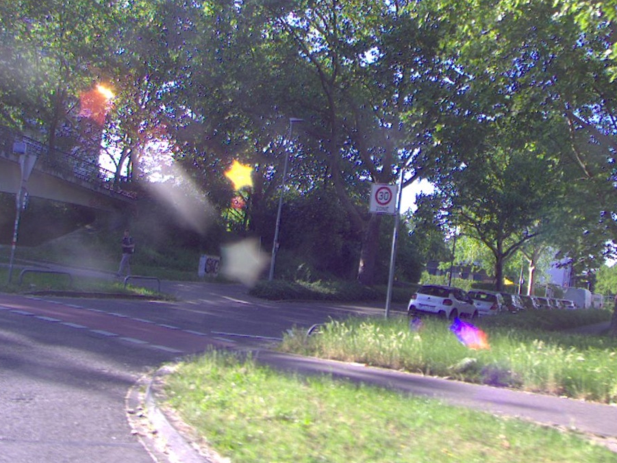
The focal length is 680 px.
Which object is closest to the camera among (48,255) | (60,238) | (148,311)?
(148,311)

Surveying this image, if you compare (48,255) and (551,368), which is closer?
(551,368)

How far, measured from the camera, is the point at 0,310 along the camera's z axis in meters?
11.8

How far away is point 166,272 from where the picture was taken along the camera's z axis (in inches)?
1171

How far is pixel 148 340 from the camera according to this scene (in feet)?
35.1

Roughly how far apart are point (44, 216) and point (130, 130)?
700cm

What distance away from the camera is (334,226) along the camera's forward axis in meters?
47.2

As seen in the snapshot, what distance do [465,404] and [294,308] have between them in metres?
16.2

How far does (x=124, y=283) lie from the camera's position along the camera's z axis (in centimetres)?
2210

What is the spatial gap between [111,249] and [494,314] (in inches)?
699

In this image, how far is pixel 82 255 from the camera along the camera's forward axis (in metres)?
31.7

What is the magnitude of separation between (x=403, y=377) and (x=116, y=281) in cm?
1448

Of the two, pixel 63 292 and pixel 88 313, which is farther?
pixel 63 292

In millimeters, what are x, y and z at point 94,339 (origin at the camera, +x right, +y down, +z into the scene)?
(-3143, 1527, 9931)

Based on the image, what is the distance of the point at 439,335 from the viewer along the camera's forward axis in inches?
478

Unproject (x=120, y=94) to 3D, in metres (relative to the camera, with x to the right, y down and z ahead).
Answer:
(-13.00, -9.09, 47.81)

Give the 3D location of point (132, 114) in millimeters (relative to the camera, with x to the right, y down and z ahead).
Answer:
(-10698, -6791, 41804)

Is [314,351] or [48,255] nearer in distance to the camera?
[314,351]

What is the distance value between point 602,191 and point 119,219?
92.3ft

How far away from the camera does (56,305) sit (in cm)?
1414

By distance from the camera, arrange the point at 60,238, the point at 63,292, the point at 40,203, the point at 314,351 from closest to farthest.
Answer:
the point at 314,351, the point at 63,292, the point at 60,238, the point at 40,203

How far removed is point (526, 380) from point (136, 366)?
17.6 feet

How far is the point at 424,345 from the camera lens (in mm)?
10830
